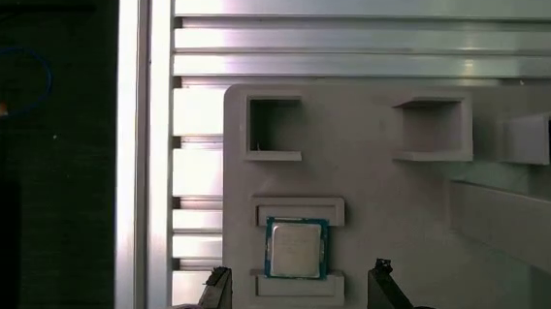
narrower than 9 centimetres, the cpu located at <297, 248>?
Yes
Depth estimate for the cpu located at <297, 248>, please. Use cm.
23.1 centimetres
